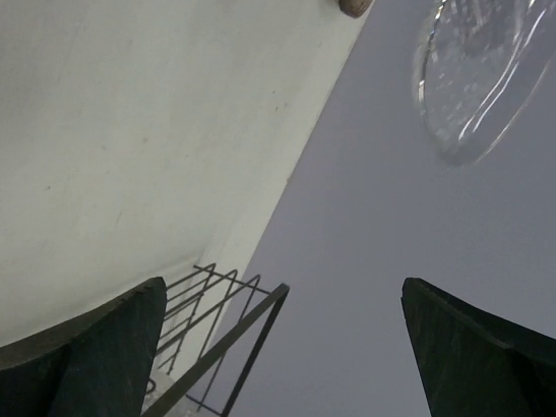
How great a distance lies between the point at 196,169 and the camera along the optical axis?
1.228 ft

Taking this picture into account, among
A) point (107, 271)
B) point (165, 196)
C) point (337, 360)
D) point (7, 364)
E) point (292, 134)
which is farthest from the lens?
point (337, 360)

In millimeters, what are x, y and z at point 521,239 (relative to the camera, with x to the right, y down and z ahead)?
(377, 48, 603)

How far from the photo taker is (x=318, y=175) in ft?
2.238

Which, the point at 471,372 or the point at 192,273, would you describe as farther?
the point at 192,273

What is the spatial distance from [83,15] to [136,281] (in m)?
0.240

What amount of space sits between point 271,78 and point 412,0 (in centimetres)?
34.9

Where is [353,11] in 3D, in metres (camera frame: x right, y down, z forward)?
(0.089, -0.231, 0.475)

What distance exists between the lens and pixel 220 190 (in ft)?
1.470

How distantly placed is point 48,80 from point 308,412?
68.8 centimetres

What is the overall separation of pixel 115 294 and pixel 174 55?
0.673 ft

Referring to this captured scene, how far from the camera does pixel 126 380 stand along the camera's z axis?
0.362ft

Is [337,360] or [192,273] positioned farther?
[337,360]

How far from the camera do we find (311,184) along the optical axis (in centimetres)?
68.6

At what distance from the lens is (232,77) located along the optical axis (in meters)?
0.354

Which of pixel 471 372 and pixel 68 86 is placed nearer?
pixel 471 372

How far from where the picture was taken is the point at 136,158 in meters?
0.287

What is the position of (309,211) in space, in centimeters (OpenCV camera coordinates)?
(5.4, 0.5, 68.9)

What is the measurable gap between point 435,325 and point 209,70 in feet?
0.876

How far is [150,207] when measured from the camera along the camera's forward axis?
1.100 ft

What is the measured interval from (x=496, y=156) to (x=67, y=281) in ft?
1.972

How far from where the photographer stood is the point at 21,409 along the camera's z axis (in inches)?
2.65

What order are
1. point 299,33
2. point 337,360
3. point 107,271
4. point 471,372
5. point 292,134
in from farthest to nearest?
point 337,360
point 292,134
point 299,33
point 107,271
point 471,372
